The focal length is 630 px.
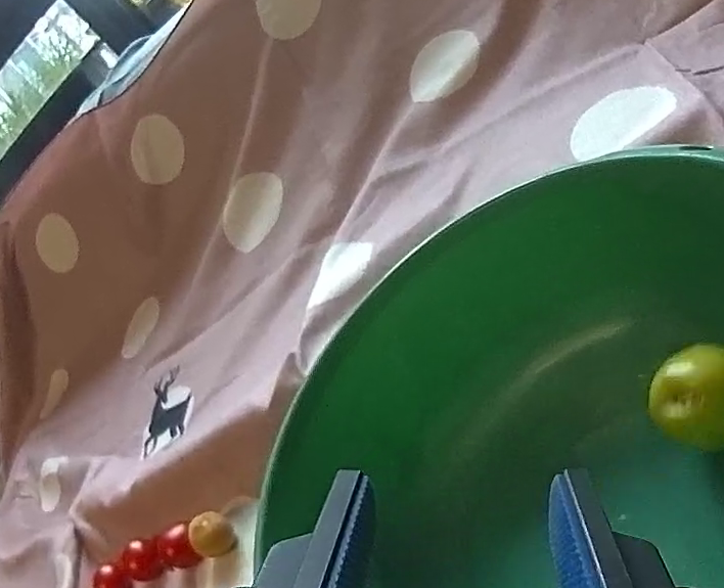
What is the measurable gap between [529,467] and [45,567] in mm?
457

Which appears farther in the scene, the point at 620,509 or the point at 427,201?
the point at 427,201

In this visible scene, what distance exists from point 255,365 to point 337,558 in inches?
13.71

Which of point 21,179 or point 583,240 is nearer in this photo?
point 583,240

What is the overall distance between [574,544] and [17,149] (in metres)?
1.552

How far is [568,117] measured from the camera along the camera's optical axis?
36.5cm

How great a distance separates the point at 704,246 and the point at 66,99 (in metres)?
1.407

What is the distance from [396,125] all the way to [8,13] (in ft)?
3.536

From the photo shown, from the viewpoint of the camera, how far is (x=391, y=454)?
247mm

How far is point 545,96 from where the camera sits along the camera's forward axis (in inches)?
15.44

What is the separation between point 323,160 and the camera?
0.501 metres

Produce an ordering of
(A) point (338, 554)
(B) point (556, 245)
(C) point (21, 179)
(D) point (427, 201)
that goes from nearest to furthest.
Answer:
(A) point (338, 554) < (B) point (556, 245) < (D) point (427, 201) < (C) point (21, 179)

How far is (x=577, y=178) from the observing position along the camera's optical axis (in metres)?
0.207

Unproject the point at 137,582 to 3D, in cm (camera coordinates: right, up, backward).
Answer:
(-16.1, -19.3, -38.4)

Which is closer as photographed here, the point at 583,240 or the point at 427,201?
the point at 583,240

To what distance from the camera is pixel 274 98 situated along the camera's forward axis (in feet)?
1.776

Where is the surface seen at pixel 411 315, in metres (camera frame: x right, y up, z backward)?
(0.019, -0.008, -0.243)

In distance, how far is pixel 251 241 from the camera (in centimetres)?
52.6

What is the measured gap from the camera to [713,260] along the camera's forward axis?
0.186 metres

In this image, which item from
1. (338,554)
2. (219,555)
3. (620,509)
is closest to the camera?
(338,554)

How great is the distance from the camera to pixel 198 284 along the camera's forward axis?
554 mm

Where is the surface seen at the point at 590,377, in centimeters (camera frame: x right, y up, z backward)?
(8.8, -3.3, -23.2)

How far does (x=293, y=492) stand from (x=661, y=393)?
13.0 centimetres
